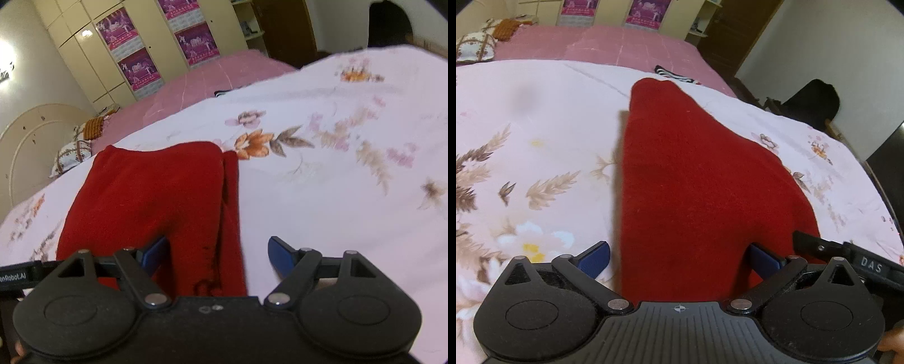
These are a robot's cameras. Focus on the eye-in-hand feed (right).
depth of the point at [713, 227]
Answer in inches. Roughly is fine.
5
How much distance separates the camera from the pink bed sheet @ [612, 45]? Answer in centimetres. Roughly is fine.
95
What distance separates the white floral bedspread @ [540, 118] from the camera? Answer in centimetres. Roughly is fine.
20
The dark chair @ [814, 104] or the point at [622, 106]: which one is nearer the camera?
point at [622, 106]
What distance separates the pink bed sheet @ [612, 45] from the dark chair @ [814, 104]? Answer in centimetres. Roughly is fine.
195
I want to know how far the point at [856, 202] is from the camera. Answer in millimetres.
427
